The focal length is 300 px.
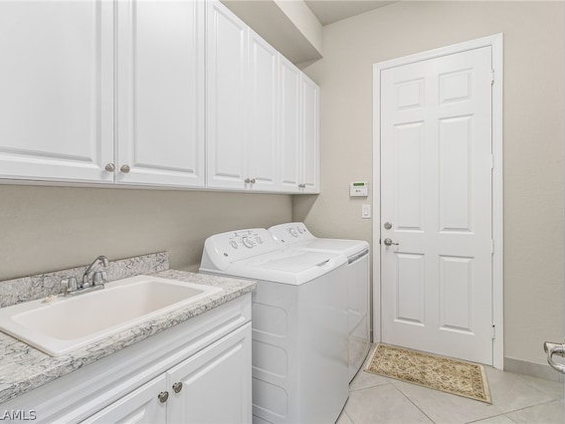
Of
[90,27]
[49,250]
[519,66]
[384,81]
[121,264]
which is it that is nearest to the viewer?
[90,27]

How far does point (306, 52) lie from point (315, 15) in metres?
0.31

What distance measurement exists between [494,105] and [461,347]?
1853 mm

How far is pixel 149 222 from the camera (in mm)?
1593

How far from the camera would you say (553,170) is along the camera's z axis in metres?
2.02

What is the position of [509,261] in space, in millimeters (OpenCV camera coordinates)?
(1659, 360, 2165)

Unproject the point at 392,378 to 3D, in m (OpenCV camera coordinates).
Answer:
(0.78, 1.19, 2.12)

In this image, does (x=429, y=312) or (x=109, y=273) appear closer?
(x=109, y=273)

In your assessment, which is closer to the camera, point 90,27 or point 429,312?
point 90,27

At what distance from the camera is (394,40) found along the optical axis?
2538 mm

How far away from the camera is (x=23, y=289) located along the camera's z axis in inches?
43.2

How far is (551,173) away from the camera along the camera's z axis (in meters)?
2.03

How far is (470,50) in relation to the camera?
2258mm

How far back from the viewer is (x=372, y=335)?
8.69 ft

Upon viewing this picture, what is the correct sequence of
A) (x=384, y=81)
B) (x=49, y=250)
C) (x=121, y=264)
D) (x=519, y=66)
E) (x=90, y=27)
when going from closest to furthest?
(x=90, y=27)
(x=49, y=250)
(x=121, y=264)
(x=519, y=66)
(x=384, y=81)

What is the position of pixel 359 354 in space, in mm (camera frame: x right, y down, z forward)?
(575, 1067, 2219)

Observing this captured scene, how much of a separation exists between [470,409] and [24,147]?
98.8 inches

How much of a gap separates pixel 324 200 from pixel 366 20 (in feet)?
5.41

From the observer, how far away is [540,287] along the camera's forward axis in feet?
6.79

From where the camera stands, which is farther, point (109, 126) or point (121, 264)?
point (121, 264)

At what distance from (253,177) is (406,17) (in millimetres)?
1961

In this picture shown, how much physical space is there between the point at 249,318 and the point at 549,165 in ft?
7.38

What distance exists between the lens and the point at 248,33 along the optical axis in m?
1.79
